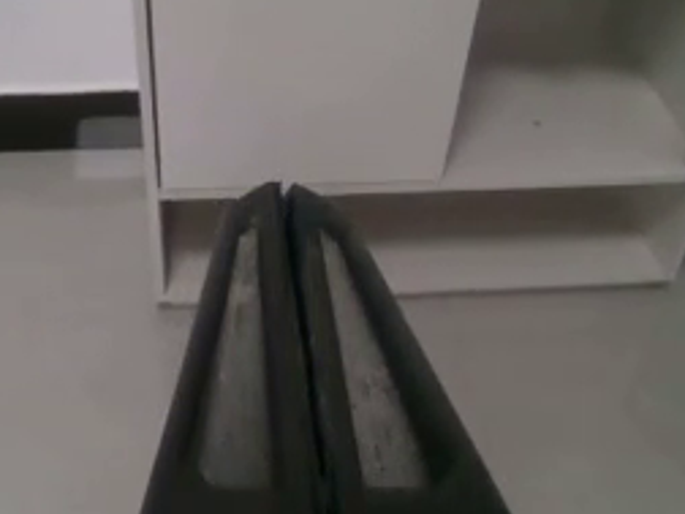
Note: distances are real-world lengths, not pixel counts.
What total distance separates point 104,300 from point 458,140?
0.412m

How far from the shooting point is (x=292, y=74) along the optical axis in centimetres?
77.5

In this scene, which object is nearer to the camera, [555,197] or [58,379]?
[58,379]

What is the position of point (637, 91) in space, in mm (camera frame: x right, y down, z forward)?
(317, -183, 1045)

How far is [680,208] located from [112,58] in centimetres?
66.1

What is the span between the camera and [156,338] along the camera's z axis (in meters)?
0.929

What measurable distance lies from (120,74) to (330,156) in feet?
1.203

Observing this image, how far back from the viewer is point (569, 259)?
41.16 inches

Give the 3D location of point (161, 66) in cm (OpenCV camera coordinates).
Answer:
(-15.5, -16.0, 73.9)

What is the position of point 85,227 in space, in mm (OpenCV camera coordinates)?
(-308, -35, 1033)

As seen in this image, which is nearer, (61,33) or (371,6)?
(371,6)

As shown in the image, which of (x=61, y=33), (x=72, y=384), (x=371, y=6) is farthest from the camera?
(x=61, y=33)

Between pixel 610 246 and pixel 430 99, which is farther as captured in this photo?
pixel 610 246

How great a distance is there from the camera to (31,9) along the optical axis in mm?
1003

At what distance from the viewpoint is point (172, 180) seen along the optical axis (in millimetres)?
824

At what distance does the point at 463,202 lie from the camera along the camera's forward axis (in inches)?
42.53

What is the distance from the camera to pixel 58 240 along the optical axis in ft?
3.312

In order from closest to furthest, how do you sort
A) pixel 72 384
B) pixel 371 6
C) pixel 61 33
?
pixel 371 6, pixel 72 384, pixel 61 33

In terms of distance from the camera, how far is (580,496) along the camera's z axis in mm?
858

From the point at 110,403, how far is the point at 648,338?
0.572 meters

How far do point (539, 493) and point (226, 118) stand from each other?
44.5cm

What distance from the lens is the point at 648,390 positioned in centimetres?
95.9

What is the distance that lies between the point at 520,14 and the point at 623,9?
115 millimetres
